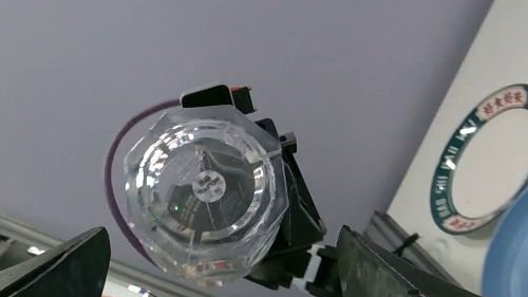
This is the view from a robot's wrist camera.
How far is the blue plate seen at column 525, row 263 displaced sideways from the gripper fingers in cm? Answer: Right: 28.7cm
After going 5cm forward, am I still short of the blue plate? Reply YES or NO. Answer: YES
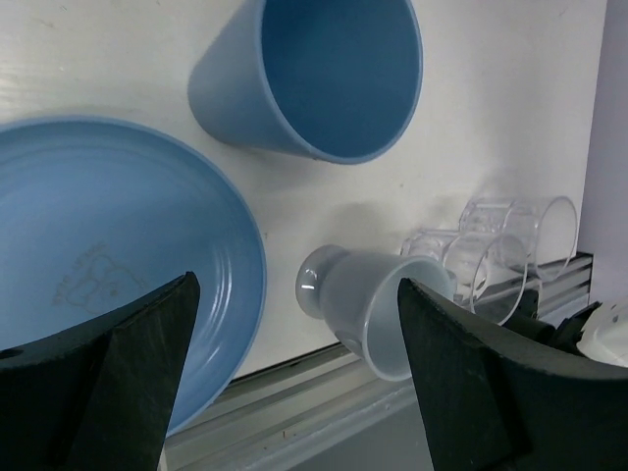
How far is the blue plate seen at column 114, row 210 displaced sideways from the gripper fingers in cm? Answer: Left: 11.4cm
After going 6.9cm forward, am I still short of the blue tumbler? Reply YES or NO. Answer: YES
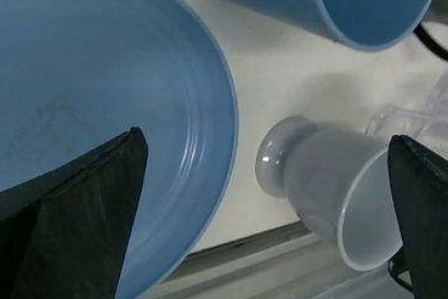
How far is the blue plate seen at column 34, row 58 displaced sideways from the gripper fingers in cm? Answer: Left: 11.9cm
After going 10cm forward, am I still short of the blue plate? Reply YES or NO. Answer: NO
